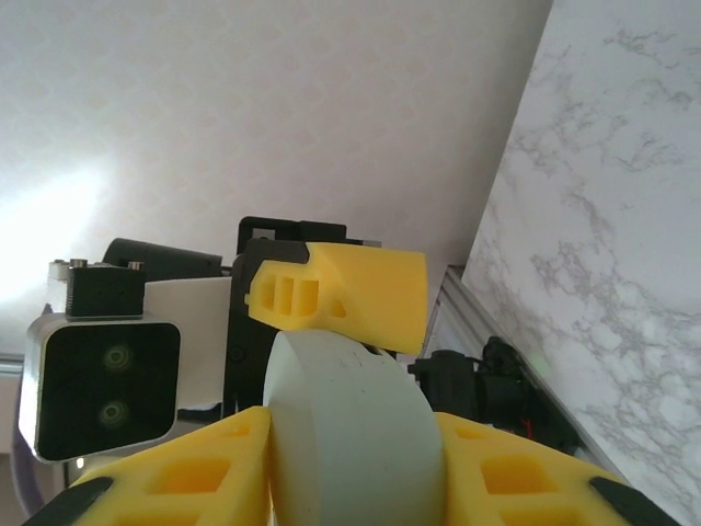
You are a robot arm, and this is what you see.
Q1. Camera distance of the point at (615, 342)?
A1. 42 centimetres

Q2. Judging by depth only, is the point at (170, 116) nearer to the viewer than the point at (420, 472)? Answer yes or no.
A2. no

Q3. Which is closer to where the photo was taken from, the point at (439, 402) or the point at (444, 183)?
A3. the point at (439, 402)

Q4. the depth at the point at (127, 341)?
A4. 14 centimetres

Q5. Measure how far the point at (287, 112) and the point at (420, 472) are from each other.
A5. 65 centimetres

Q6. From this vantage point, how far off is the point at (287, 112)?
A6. 65 centimetres

